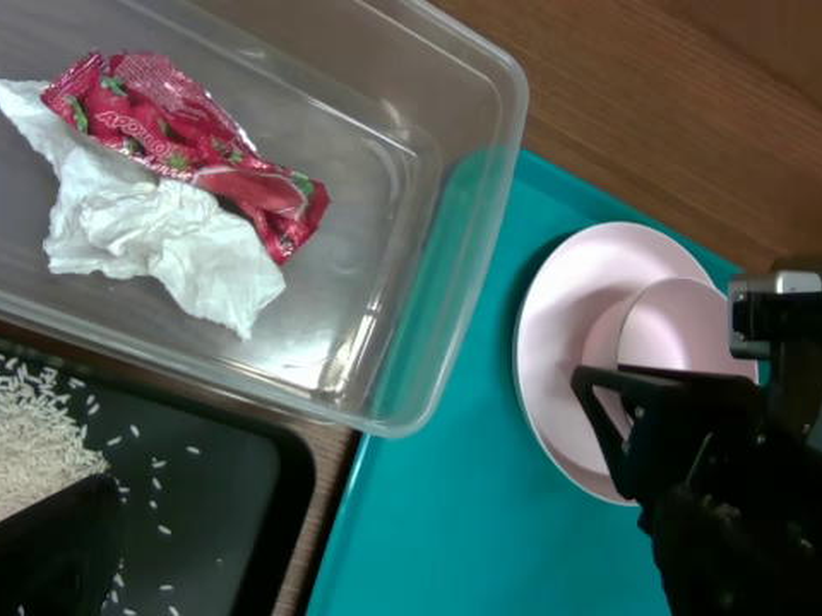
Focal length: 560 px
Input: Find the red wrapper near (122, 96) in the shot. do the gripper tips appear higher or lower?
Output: lower
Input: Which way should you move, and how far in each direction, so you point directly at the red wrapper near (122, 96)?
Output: 0.123m left, then 0.049m up
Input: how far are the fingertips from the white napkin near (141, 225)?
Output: about 0.211m
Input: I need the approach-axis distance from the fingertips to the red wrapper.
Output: about 0.198m
